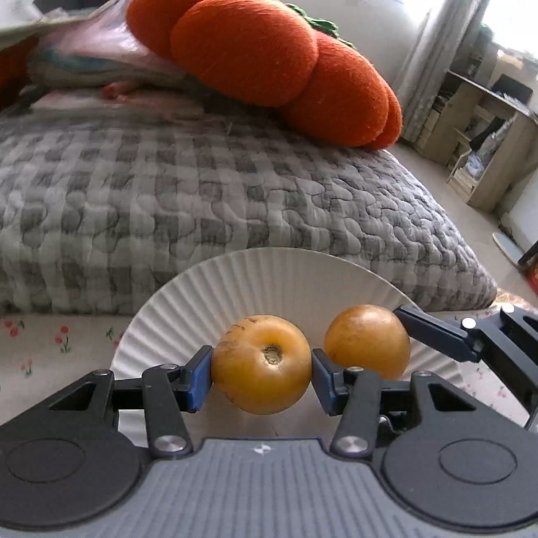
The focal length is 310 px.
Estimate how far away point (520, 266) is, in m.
1.148
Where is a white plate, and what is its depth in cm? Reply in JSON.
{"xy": [306, 288], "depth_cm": 20.4}
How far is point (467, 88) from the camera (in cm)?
144.9
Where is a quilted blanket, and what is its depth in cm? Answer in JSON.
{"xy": [76, 215], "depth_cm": 16.3}
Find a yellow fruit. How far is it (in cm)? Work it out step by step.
Location: (260, 361)
Edge pixels: (229, 329), (299, 399)
Size in pixels = sqrt((299 - 229)^2 + (399 - 329)^2) = 99 px
True size: about 4.5 cm
Distance = focal length * true size / size in pixels = 310 * 4.5 / 99 = 14.1 cm
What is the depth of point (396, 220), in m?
0.245
